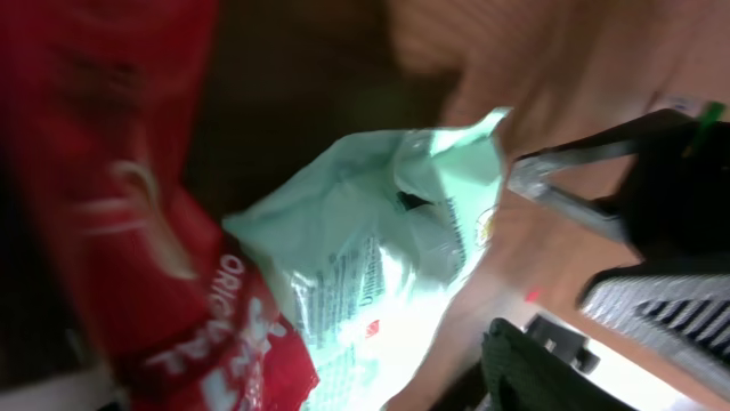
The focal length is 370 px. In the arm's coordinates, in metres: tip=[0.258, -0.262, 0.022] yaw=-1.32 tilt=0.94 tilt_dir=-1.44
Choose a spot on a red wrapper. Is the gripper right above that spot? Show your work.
Red wrapper: pixel (126, 206)
Going straight down, the gripper lands at: (329, 315)
Gap right in the image ≈ -0.033 m
Gap up in the image ≈ 0.047 m
Image right, in the arm's axes = (cos(yaw), sin(yaw)) = (cos(-1.32), sin(-1.32)) = (0.248, -0.969)
Image up, in the arm's axes = (-sin(yaw), cos(yaw)) = (0.969, 0.248)
Move = gap right × image right + gap up × image up = -0.033 × (0.248, -0.969) + 0.047 × (0.969, 0.248) = (0.037, 0.044) m
Goal = tip + move = (0.258, -0.262) + (0.037, 0.044) = (0.295, -0.218) m
Distance to move = √(0.037² + 0.044²) = 0.057 m
Lined up (within 0.02 m)? 0.057 ≥ 0.02, so no
